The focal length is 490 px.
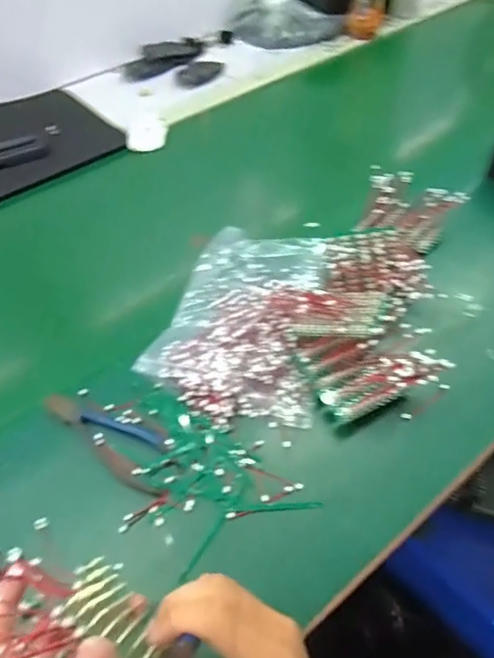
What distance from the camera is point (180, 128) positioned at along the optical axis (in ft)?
2.773

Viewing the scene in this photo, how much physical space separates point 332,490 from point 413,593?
0.443 m

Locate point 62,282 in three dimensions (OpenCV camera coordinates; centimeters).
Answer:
(-28.5, -7.2, 75.0)

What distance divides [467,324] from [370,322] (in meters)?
0.146

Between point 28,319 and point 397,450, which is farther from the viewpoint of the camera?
point 28,319

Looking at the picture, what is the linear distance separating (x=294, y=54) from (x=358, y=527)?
0.942m

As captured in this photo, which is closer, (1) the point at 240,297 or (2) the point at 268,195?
(1) the point at 240,297

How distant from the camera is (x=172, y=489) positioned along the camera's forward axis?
414 millimetres

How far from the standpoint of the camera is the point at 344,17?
1.036 metres

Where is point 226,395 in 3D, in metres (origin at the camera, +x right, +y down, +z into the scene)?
(-0.019, 0.062, 0.454)

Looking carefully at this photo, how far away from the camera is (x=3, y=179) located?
0.793 meters

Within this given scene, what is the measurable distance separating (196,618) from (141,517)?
0.552 feet

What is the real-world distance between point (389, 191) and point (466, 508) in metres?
0.493

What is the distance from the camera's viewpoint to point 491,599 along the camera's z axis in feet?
2.270

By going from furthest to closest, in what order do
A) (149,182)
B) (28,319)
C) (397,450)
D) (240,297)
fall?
(149,182) → (28,319) → (240,297) → (397,450)

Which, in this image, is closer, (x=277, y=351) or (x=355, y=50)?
(x=277, y=351)

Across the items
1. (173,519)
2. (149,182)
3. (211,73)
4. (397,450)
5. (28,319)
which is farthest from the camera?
(211,73)

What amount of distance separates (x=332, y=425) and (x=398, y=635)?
0.488 metres

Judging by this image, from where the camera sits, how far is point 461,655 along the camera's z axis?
678mm

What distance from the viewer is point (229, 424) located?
0.450 m

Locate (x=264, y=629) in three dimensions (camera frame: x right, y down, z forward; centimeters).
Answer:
(0.9, 15.7, 25.4)

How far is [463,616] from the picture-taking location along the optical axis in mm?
696

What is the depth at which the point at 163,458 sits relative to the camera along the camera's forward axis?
431 millimetres
